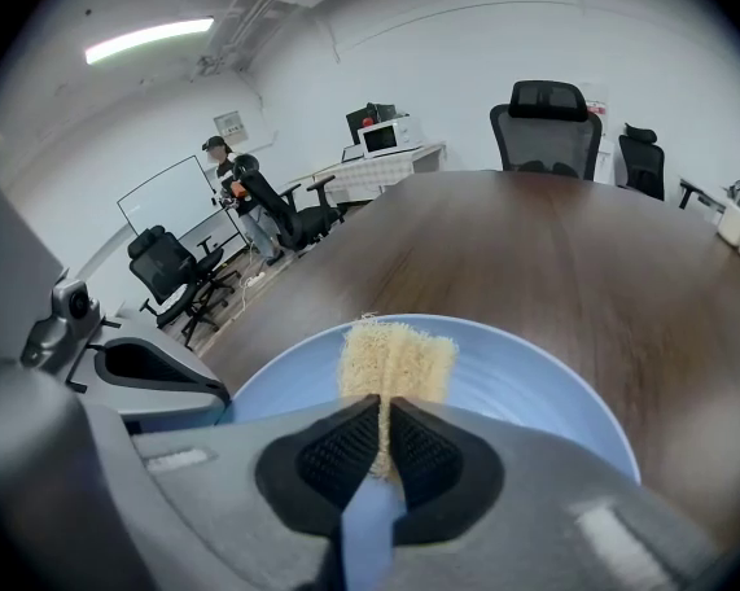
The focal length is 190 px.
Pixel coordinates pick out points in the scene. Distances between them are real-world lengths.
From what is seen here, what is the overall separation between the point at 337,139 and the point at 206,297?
2941mm

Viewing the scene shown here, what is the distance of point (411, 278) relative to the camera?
0.722 feet

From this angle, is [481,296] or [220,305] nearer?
[481,296]

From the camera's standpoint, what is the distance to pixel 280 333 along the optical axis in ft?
0.703

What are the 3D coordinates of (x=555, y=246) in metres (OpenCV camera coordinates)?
(0.234, -0.064, 0.188)

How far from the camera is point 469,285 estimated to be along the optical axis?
0.186m

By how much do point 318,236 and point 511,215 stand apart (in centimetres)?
184.8

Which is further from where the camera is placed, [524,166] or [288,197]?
[288,197]

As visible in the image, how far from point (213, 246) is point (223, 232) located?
0.955ft

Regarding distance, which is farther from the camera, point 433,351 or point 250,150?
point 250,150

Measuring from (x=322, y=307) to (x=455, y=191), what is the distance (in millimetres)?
391

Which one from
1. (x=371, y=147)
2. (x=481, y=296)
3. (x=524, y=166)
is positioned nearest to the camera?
(x=481, y=296)

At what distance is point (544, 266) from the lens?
17.2 cm

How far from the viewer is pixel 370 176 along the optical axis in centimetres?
164.7

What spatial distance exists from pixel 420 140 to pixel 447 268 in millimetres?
1928

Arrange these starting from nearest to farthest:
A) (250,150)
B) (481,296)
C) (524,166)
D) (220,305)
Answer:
(481,296)
(524,166)
(220,305)
(250,150)

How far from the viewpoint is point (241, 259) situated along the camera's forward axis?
2.909 meters

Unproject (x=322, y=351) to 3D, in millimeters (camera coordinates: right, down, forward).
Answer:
(-36, 42, 143)

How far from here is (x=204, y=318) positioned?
74.10 inches

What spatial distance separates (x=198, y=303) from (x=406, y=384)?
9.943ft

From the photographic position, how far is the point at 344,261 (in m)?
0.290

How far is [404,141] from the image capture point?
136.1 cm

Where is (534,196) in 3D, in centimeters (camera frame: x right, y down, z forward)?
(32.7, -20.3, 29.7)
